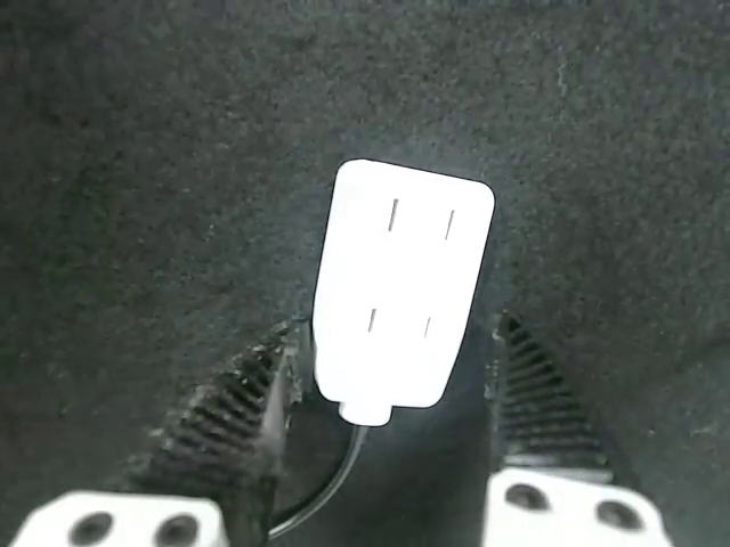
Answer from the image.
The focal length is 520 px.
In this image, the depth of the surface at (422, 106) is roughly 4.6 in.
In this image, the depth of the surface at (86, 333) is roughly 4.6 in.
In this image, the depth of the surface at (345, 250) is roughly 4.3 in.
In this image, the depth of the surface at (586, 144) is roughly 4.8 in.
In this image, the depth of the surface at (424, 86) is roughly 4.6 in.
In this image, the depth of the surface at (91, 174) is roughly 4.4 in.
